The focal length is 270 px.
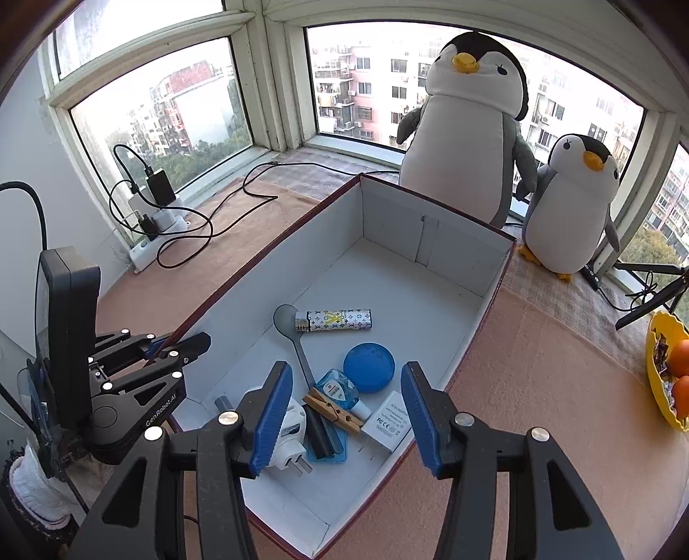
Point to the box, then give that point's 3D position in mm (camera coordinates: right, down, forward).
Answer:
(469,275), at (145, -27, 289)

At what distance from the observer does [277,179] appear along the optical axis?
0.481 metres

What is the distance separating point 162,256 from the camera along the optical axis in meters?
0.383

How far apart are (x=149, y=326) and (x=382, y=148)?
1.774 feet

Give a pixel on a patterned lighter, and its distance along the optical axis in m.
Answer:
[333,321], 0.279 m

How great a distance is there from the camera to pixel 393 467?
125mm

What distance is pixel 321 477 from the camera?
202 mm

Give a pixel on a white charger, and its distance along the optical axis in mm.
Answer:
[387, 424], 207 mm

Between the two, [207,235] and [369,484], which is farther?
[207,235]

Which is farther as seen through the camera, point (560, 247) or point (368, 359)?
point (560, 247)

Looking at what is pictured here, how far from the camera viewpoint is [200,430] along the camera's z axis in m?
0.066

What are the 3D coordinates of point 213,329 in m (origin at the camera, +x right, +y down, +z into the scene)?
(-0.118, 0.027, 0.215)

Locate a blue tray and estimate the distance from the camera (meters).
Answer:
[341, 456], 0.209 meters

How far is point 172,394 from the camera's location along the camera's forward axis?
13.1 cm

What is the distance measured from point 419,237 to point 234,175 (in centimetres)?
43.8

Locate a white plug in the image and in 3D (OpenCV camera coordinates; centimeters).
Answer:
(286,443), at (-4.8, 11.5, 18.5)

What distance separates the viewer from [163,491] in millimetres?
44

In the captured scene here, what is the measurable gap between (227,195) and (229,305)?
35.1cm

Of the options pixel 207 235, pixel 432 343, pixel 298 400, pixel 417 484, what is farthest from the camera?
pixel 207 235

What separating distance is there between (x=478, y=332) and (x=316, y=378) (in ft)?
0.533

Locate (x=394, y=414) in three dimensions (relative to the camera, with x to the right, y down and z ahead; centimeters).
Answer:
(4.2, 9.9, 21.2)

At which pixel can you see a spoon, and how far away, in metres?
(293,334), 0.274 metres

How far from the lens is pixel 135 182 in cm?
34.7
